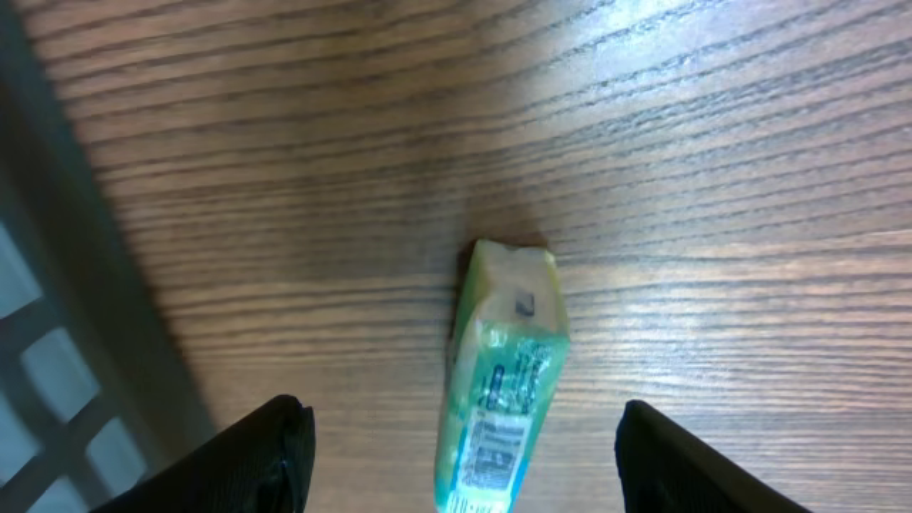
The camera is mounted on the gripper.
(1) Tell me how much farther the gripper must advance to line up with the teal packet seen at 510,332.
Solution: About 2.3 cm.
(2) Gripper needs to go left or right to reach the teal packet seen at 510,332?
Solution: Right.
